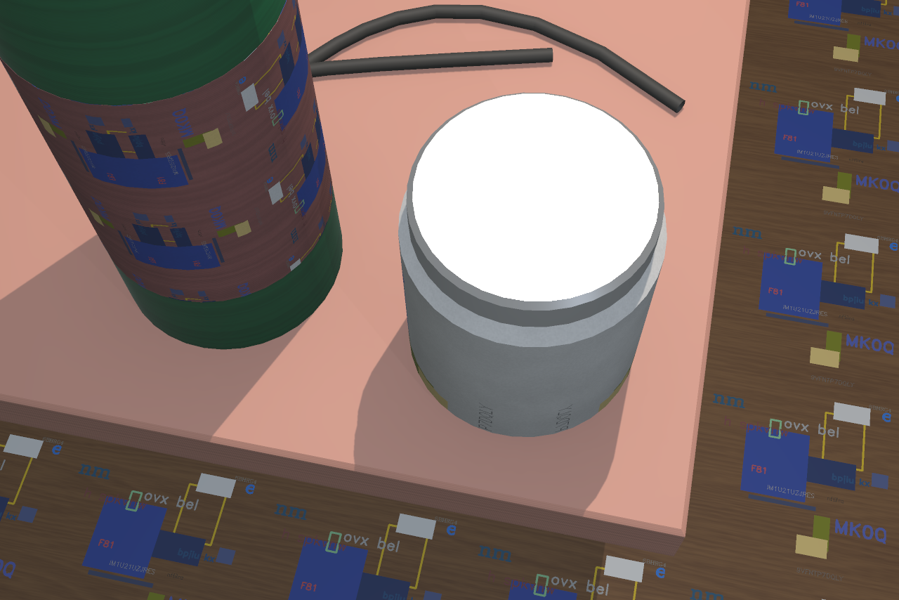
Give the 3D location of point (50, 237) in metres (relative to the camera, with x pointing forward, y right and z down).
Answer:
(0.474, -0.164, -0.026)

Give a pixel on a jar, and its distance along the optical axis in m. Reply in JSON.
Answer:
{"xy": [529, 261], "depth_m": 0.347}

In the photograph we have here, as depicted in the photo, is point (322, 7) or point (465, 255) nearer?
point (465, 255)

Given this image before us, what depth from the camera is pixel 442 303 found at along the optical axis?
361 mm

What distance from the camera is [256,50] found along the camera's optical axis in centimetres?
32.0

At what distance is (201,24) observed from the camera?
296 millimetres

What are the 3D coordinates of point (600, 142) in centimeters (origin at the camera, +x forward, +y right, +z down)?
(36.6, 4.8, -5.0)

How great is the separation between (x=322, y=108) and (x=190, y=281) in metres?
0.132

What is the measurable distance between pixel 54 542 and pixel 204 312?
0.793 metres

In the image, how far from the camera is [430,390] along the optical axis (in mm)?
431

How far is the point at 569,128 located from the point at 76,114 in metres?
0.150

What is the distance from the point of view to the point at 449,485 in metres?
0.423

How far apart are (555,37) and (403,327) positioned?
6.11 inches

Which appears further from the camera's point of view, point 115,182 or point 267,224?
point 267,224

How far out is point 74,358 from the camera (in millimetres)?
448

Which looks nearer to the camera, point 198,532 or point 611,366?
point 611,366

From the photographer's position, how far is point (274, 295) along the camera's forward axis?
0.424 meters

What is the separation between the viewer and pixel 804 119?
133.9cm
